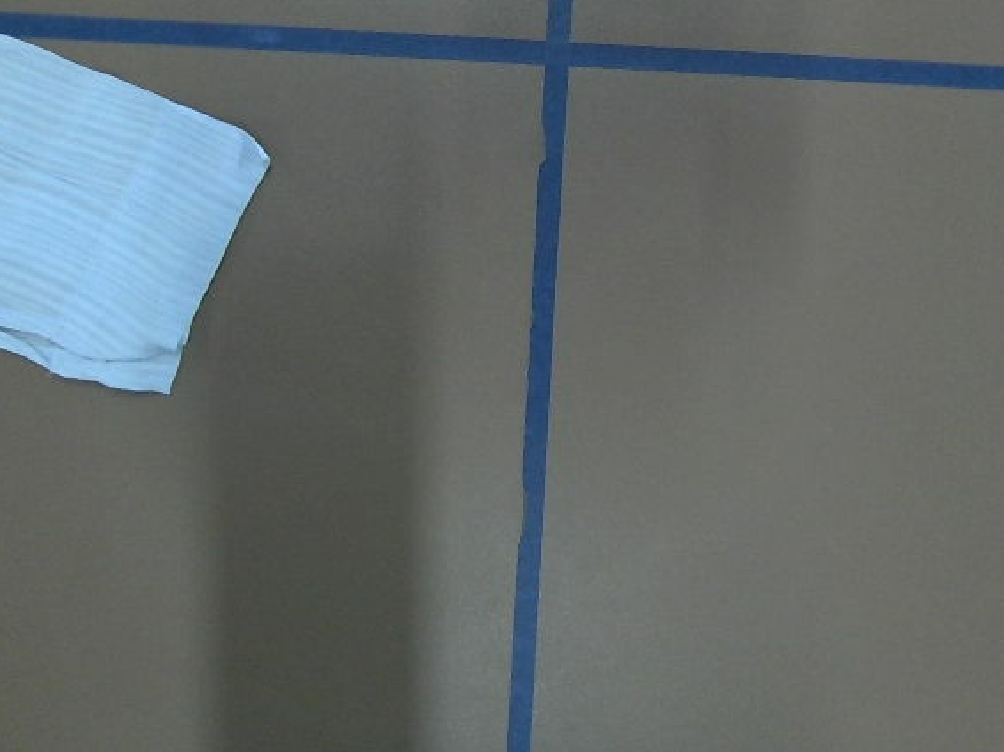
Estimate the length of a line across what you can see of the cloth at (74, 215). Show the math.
Actual size ≈ 12.1 cm
Edges: (18, 354), (129, 85)
Size in pixels = √((129 − 18)² + (354 − 85)²) = 291 px
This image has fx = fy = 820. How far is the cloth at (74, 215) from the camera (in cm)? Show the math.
Distance = focal length × actual size / size in pixels = 820 × 12.1 / 291 = 34.1 cm
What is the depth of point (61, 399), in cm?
34.3
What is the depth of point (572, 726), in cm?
34.9
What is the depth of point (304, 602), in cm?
34.6
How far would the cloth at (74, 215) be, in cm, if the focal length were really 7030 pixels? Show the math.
Distance = focal length × actual size / size in pixels = 7030 × 12.1 / 291 = 292.3 cm
